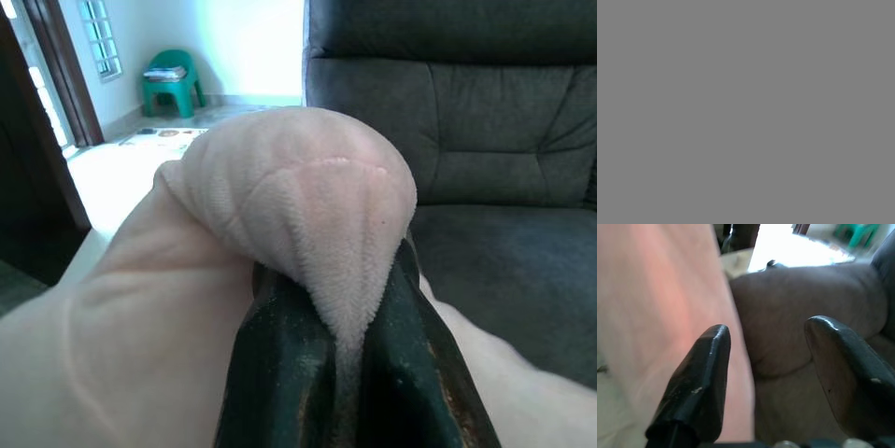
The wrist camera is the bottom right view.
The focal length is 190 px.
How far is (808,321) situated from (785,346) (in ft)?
1.02

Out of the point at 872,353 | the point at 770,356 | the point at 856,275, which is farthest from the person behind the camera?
the point at 856,275

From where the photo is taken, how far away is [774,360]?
1.326 feet

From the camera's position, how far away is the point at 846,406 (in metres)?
0.07

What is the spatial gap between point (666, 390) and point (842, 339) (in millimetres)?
66

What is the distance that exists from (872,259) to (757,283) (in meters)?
0.52

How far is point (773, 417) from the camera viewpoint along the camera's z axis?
446 millimetres

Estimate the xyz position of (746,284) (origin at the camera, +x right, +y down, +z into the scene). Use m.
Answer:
(-0.001, -0.115, 0.456)

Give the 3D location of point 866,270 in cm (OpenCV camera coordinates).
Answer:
(42.7, -22.2, 67.0)

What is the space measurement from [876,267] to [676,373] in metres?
0.82

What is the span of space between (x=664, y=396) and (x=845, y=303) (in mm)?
557

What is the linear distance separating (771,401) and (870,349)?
0.42 meters

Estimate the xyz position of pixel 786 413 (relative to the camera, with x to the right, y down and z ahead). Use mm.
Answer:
(92, 184, 428)

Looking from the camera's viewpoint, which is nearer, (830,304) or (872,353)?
(872,353)

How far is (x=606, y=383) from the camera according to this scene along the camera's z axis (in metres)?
0.89

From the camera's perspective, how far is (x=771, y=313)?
413 mm

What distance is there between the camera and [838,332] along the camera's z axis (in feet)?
0.24

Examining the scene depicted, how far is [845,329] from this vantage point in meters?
0.07

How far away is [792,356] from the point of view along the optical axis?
16.36 inches

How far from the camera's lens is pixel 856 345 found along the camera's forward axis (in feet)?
0.22

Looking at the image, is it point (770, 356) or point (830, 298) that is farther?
point (830, 298)

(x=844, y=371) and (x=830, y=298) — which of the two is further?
(x=830, y=298)

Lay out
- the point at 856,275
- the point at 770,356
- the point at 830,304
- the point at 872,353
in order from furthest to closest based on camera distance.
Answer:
the point at 856,275, the point at 830,304, the point at 770,356, the point at 872,353
